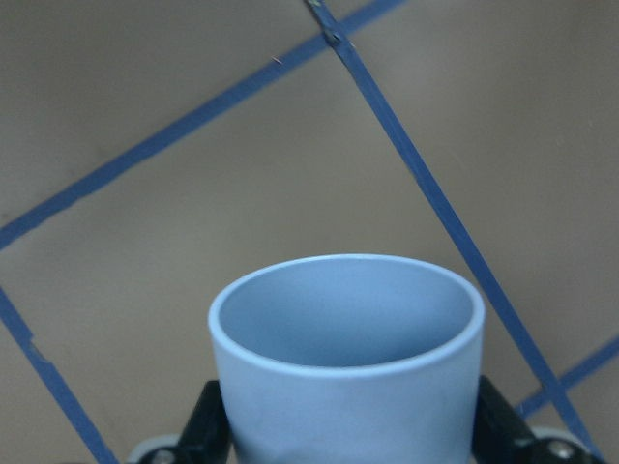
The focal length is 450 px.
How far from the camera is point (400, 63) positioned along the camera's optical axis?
0.867 ft

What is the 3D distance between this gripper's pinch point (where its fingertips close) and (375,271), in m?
0.050

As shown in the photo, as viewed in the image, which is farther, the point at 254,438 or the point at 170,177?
the point at 170,177

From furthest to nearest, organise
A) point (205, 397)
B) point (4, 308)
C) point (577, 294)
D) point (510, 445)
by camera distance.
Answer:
point (577, 294) → point (4, 308) → point (205, 397) → point (510, 445)

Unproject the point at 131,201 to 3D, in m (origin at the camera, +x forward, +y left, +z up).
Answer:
(0.254, 0.102, 0.017)

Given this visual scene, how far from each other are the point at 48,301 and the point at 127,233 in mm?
57

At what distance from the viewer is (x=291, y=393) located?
116mm

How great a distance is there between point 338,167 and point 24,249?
7.19 inches

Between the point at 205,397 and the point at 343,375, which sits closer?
the point at 343,375

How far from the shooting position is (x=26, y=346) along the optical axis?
0.250m

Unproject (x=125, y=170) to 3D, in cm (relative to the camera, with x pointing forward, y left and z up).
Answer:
(25.4, 10.5, 3.5)

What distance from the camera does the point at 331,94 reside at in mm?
262

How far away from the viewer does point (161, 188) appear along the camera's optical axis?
255 millimetres

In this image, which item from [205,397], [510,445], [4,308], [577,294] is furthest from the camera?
[577,294]

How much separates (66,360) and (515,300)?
0.866 feet

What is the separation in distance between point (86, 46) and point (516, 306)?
29.1 cm

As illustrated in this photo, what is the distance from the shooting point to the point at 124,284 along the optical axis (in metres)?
0.255

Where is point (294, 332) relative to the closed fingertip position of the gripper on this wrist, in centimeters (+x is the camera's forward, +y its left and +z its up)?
(2.0, 1.9, 1.8)

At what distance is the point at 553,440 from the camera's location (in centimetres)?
10.7

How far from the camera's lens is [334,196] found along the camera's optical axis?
0.263 m

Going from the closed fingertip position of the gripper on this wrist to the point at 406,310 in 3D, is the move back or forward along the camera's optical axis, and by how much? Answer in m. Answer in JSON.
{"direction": "forward", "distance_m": 0.025}

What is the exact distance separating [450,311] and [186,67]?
193 millimetres

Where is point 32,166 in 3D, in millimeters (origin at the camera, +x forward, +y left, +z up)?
(249, 155, 36)

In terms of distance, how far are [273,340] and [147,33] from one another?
0.624ft

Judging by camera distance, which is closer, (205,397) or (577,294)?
(205,397)

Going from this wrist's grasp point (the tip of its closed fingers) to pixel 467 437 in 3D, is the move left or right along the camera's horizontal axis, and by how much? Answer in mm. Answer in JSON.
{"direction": "right", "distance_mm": 34}

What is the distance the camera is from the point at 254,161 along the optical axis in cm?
25.9
